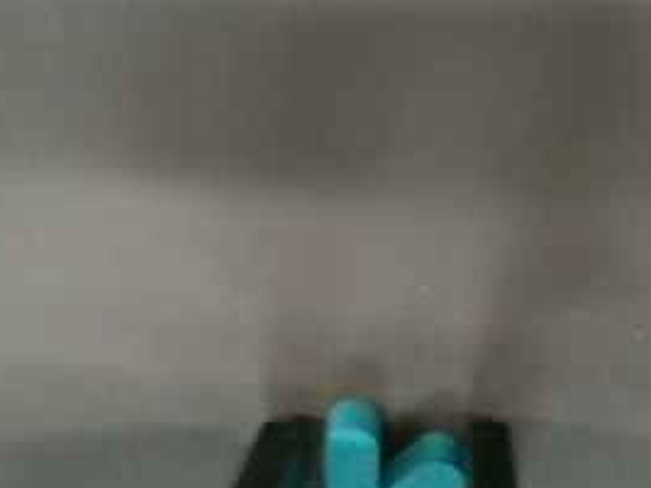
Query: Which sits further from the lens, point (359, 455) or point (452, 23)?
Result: point (359, 455)
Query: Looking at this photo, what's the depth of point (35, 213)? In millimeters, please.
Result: 155
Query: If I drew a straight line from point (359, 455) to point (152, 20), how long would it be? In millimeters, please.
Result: 75
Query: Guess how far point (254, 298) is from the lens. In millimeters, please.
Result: 156
